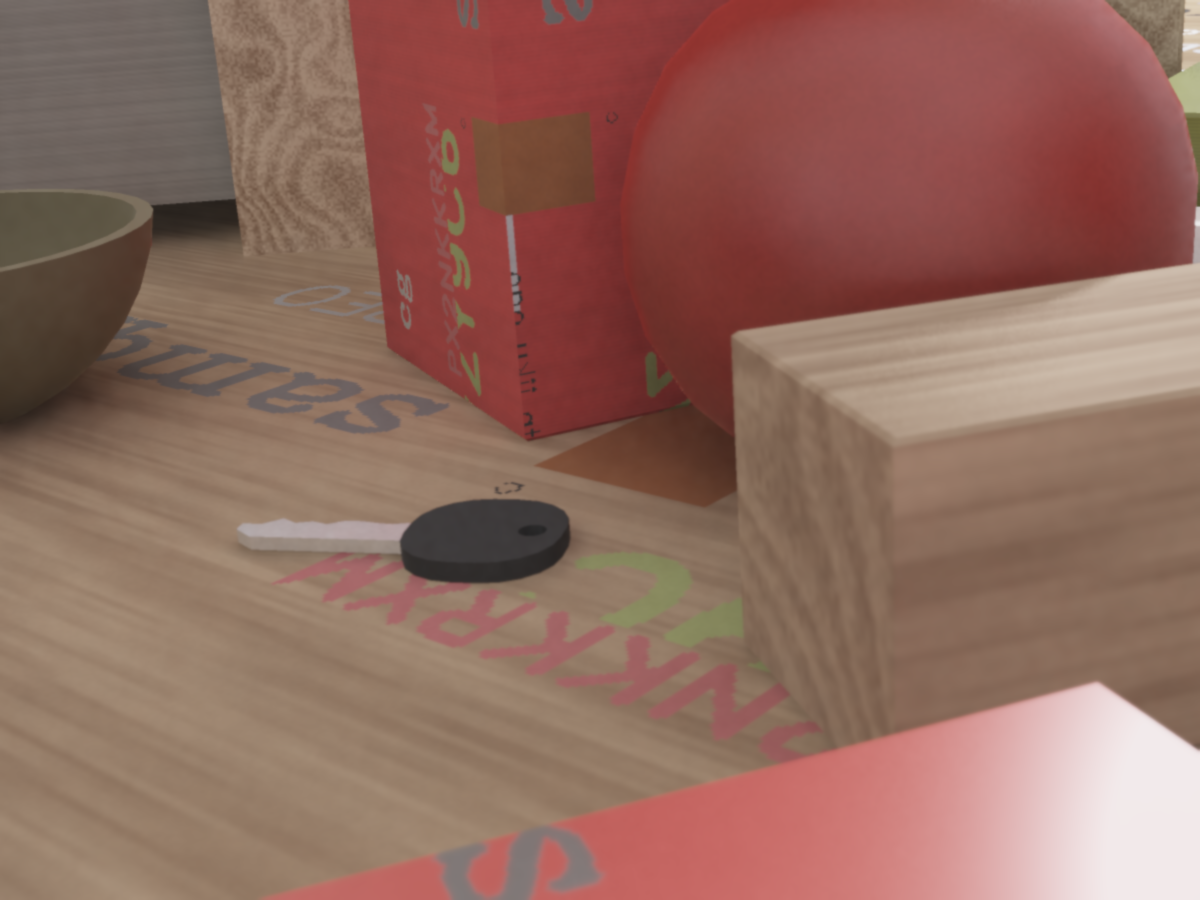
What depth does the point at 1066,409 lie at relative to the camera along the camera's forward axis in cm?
15.4

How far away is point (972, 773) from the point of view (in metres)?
0.119

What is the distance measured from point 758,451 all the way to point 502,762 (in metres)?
0.043

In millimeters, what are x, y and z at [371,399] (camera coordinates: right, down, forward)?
(-41, -9, 300)

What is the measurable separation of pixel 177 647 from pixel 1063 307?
4.49 inches

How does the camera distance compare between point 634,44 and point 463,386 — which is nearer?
point 634,44

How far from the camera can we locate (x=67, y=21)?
41.6 centimetres

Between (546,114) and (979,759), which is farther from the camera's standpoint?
(546,114)

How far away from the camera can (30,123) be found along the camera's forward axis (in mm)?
423

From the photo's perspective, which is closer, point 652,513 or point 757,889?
point 757,889

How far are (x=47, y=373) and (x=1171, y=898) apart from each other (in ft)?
0.758

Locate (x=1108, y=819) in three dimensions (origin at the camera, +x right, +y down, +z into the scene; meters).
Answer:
(0.034, 0.025, 0.112)

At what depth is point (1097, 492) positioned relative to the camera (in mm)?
157

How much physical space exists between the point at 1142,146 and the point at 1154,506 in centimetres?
6.8

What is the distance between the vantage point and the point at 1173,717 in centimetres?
16.9

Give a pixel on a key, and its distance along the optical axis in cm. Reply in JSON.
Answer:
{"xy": [439, 539], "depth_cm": 22.9}

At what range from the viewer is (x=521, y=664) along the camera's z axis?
0.651 ft

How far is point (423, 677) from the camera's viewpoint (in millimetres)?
197
